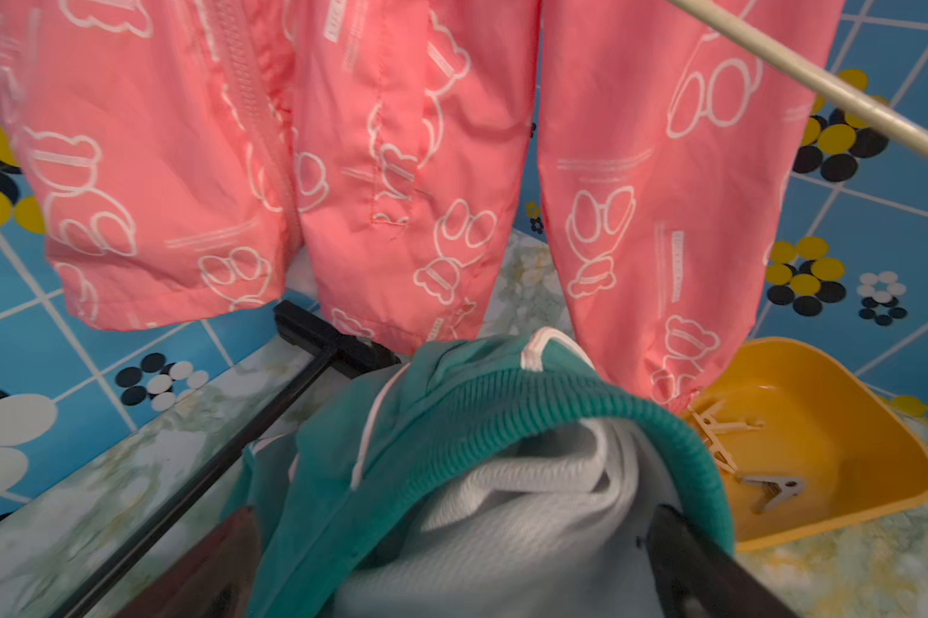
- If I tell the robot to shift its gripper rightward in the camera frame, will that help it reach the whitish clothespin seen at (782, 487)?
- yes
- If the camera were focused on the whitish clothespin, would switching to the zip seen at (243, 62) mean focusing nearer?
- yes
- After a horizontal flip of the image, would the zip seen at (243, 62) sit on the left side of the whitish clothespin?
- no
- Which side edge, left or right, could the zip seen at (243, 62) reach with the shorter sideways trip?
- left
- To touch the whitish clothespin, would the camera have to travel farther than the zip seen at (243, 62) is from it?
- yes
